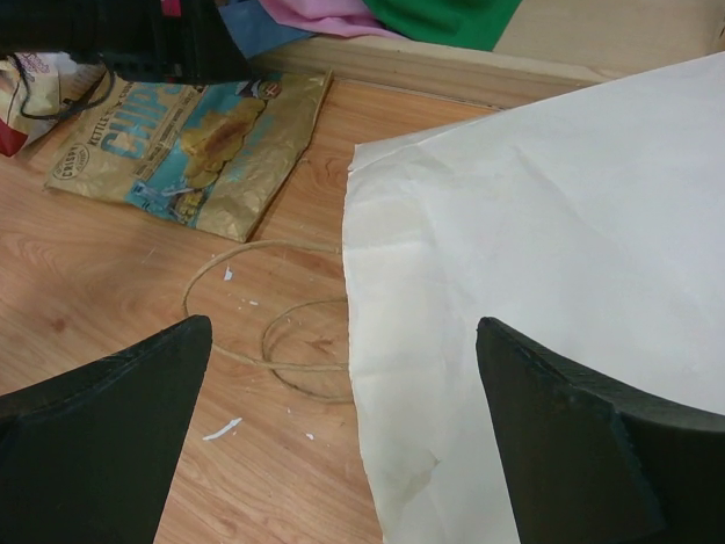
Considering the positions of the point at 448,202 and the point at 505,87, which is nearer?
the point at 448,202

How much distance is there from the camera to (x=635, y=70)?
41.8 cm

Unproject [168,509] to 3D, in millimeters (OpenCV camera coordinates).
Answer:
(-144, 177, 332)

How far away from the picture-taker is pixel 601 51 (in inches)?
17.15

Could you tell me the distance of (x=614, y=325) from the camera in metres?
0.223

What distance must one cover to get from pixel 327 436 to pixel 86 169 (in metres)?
0.378

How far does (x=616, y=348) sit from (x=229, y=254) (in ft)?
1.073

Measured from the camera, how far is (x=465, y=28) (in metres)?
0.458

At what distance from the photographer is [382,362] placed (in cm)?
23.9

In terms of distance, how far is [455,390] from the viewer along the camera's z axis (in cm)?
22.5

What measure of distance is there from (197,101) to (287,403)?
0.351 m

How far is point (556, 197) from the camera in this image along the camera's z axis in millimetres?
264

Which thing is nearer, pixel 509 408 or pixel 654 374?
pixel 509 408

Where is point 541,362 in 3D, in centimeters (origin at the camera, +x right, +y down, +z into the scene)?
(4.1, 2.1, 10.3)

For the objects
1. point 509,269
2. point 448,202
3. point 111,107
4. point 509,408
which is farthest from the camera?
point 111,107

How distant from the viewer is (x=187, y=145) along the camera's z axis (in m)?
0.477

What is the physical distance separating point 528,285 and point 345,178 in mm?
242

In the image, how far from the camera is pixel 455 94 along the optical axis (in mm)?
440

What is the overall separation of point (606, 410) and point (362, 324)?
18.1 centimetres

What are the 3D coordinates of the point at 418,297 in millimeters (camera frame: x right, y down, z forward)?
(31, 14, 254)

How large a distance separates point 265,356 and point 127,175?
0.255 metres

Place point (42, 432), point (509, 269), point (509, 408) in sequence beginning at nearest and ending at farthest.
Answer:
point (42, 432) < point (509, 408) < point (509, 269)

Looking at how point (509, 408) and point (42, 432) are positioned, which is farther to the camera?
point (509, 408)
